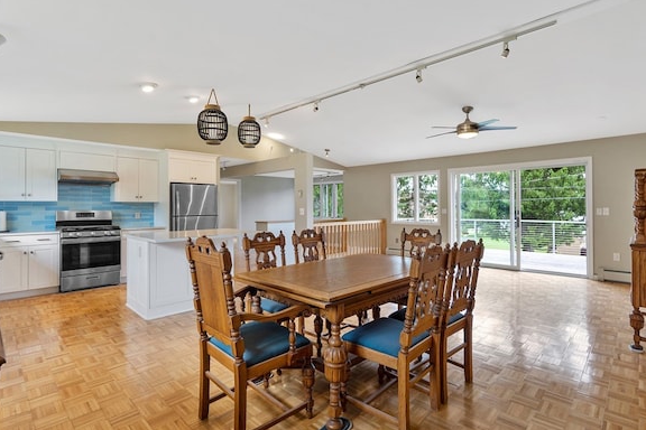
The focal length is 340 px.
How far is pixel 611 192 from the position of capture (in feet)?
16.4

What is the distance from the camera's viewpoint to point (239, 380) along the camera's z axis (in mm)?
1639

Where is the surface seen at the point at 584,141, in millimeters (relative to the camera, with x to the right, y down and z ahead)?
(4173, -1173, 5200)

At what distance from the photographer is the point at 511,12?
236cm

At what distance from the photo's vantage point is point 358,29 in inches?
103

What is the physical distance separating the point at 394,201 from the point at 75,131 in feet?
19.8

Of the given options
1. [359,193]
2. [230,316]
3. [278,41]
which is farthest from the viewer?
[359,193]

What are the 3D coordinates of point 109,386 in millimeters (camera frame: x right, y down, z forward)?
(-1443, 1163, 2370)

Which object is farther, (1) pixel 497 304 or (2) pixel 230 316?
(1) pixel 497 304

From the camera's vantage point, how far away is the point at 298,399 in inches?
86.3

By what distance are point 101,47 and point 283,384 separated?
112 inches

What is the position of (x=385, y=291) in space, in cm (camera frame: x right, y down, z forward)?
(39, 48, 213)

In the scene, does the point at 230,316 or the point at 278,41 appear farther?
the point at 278,41

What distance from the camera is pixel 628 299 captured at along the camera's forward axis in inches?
162

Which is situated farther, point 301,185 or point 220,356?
point 301,185

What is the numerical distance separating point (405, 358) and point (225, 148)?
5.62 metres

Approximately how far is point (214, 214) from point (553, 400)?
215 inches

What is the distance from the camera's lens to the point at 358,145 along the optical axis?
6737 millimetres

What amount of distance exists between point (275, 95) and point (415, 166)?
398cm

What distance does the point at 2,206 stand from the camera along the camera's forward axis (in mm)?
4787

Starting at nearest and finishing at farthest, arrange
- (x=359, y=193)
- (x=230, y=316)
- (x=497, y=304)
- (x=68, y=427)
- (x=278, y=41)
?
(x=230, y=316), (x=68, y=427), (x=278, y=41), (x=497, y=304), (x=359, y=193)

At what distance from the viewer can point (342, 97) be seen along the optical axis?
180 inches

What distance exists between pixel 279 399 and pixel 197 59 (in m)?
2.85
